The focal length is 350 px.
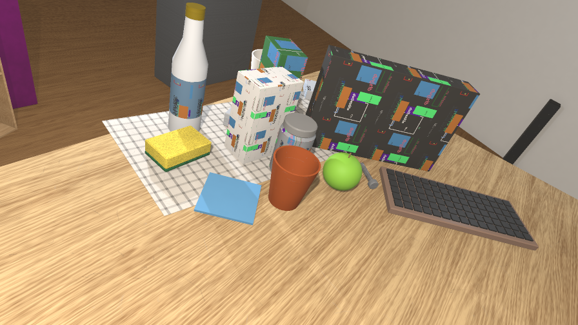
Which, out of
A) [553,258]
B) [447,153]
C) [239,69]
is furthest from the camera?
[239,69]

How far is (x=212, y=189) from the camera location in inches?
22.04

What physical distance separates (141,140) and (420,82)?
0.527m

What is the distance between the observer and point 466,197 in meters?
0.718

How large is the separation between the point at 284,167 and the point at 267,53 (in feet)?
0.867

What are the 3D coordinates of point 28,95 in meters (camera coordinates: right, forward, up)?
(-1.282, 1.703, 0.332)

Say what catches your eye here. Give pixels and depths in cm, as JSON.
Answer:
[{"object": "sponge", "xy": [177, 147], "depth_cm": 57.9}, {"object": "bottle", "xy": [189, 73], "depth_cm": 58.0}, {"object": "keyboard", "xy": [454, 208], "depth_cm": 67.5}, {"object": "bolt", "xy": [369, 177], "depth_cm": 68.9}]

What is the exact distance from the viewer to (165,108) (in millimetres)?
2037

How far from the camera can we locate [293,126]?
0.568 metres

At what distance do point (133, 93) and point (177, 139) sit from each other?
1692 mm

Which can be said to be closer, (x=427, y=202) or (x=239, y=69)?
(x=427, y=202)

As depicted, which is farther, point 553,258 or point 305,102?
point 305,102

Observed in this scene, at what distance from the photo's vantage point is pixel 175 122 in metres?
0.639

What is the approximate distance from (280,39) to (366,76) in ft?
0.651

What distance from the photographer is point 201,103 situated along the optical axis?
63.6cm

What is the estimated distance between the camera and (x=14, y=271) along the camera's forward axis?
386 millimetres

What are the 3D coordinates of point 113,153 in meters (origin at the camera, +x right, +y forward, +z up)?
(-0.290, 0.571, 0.014)

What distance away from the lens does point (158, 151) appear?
0.560 metres
